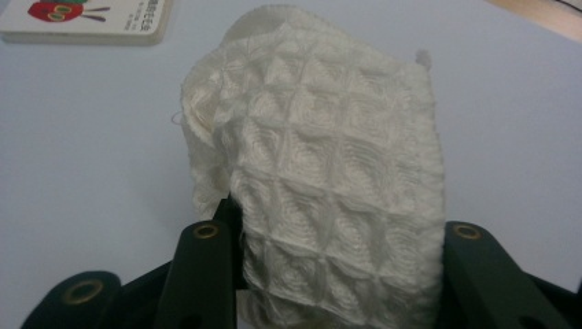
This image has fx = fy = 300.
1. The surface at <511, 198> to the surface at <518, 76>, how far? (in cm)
Roughly 12.9 cm
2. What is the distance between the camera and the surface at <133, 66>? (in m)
Roughly 0.241 m
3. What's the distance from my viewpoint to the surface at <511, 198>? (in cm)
Roughly 20.1 cm
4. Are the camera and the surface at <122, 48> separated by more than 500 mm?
No
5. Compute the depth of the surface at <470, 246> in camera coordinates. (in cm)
Roughly 6.7 cm
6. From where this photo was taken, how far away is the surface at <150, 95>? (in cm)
Roughly 22.7 cm
